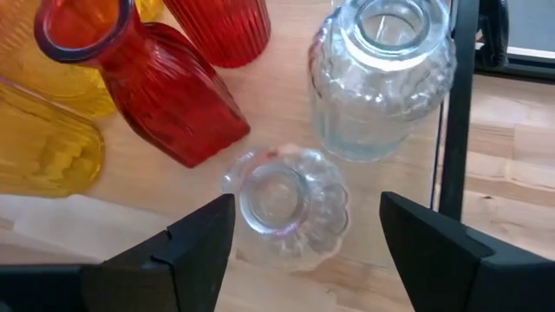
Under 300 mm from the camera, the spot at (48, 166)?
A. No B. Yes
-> B
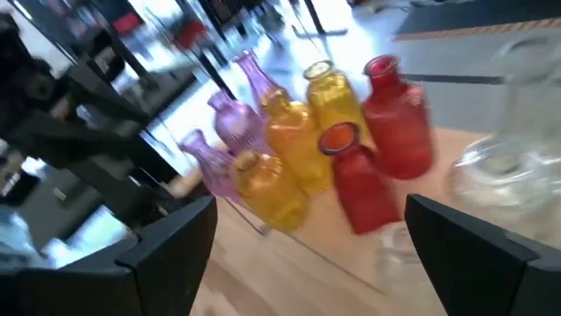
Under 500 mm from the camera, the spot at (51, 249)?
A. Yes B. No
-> B
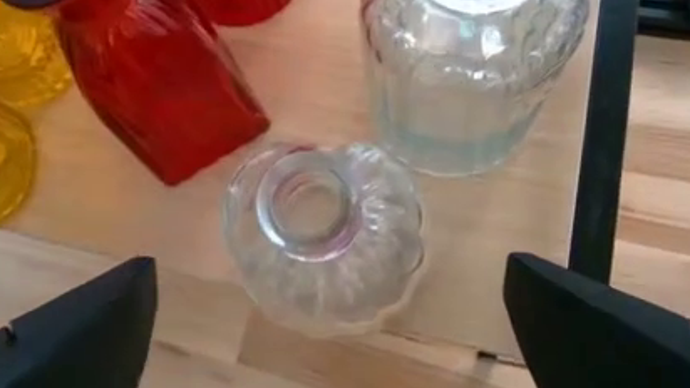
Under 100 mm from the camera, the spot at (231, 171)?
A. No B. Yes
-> A
